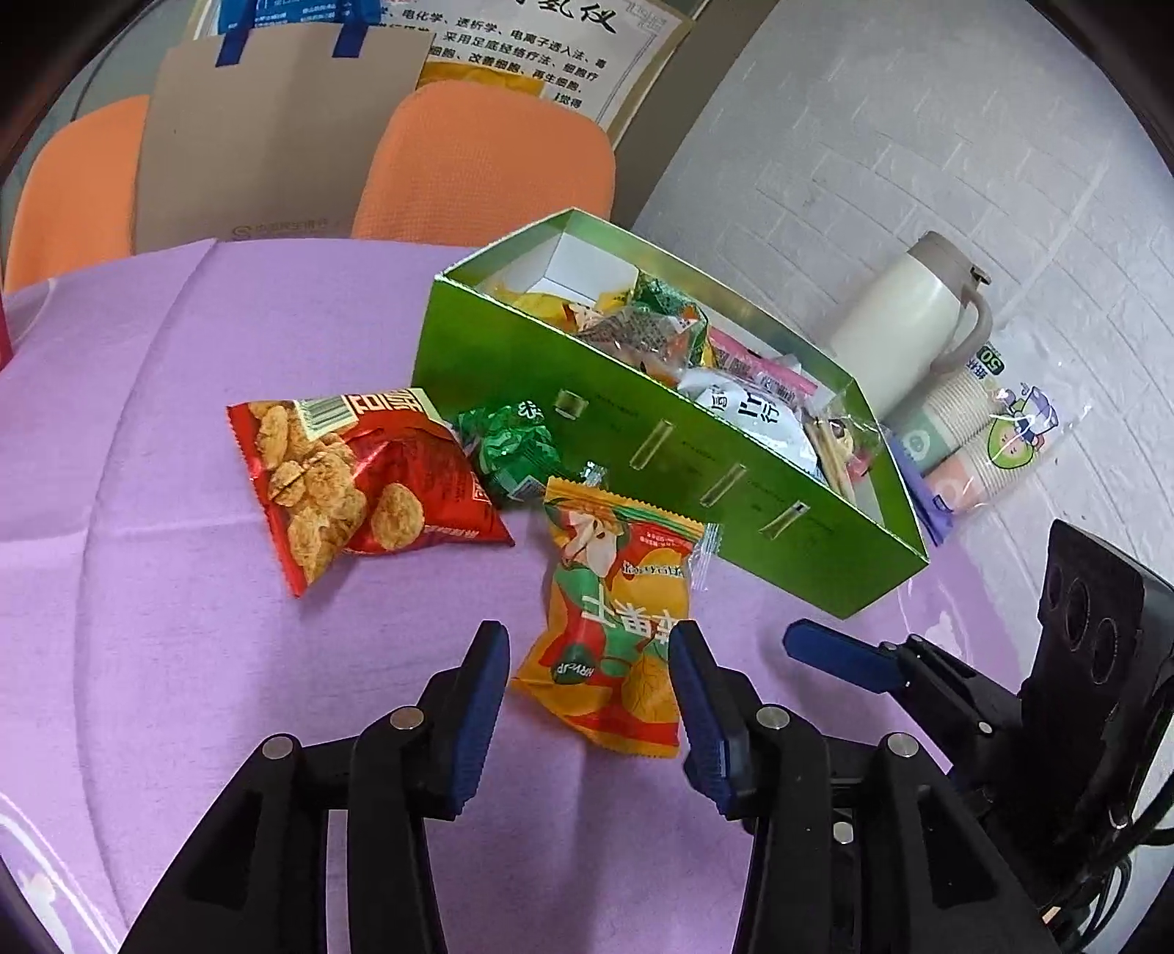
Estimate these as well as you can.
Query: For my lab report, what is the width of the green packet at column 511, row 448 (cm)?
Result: 3.1 centimetres
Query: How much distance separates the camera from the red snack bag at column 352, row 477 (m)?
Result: Roughly 0.122 metres.
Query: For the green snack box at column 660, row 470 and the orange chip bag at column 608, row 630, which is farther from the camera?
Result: The green snack box.
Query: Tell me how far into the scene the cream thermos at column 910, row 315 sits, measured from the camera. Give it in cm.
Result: Roughly 37.0 centimetres from the viewpoint.
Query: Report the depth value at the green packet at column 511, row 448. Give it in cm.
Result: It's 16.0 centimetres away.
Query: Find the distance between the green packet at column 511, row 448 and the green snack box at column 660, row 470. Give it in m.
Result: Best guess: 0.069 metres.
